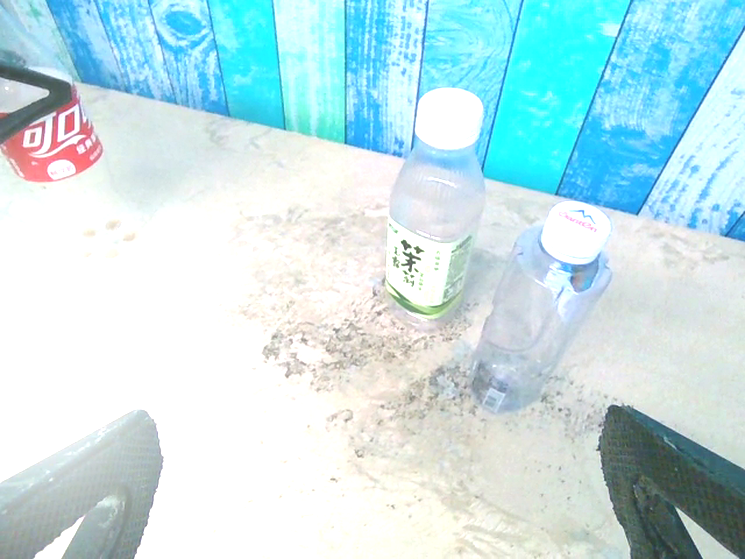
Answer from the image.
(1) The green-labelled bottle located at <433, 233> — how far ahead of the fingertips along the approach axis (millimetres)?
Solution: Approximately 226mm
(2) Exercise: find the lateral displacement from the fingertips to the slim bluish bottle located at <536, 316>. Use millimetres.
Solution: Right by 92mm
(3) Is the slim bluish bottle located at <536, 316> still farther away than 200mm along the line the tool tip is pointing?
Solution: No
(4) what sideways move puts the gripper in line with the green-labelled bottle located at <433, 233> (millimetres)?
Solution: Right by 38mm
